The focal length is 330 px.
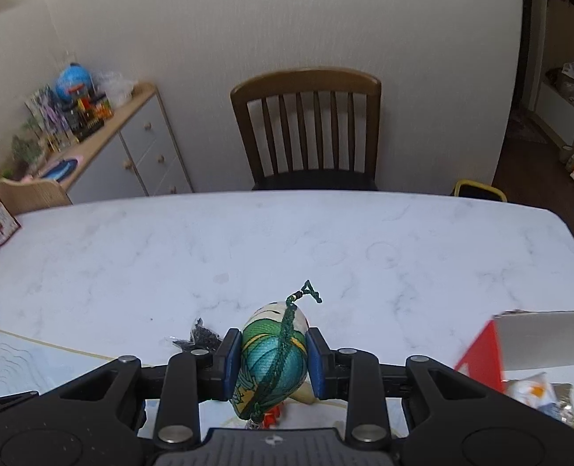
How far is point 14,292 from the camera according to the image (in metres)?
0.45

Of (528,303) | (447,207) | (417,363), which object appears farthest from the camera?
(447,207)

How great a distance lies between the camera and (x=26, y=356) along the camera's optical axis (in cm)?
34.9

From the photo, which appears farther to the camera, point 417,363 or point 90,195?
point 90,195

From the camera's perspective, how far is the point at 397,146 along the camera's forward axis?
1.14m

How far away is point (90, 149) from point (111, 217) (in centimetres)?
33.5

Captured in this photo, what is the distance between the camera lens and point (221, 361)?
0.09 metres

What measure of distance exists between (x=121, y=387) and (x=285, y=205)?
1.454 feet

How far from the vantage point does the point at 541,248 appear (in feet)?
1.25

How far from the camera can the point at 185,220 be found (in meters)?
0.51

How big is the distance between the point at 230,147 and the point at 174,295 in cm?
89.7

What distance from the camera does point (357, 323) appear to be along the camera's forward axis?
34.7cm

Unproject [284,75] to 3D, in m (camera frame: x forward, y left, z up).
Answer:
(0.897, 0.003, 0.464)

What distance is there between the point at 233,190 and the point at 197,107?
0.39m

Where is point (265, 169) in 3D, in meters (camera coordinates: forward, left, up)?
(1.147, 0.076, 0.223)

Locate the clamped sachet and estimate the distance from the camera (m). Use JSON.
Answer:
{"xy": [272, 361], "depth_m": 0.118}

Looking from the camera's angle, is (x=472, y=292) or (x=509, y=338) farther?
(x=472, y=292)

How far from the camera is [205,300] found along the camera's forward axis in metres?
0.39

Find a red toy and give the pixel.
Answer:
(273,414)
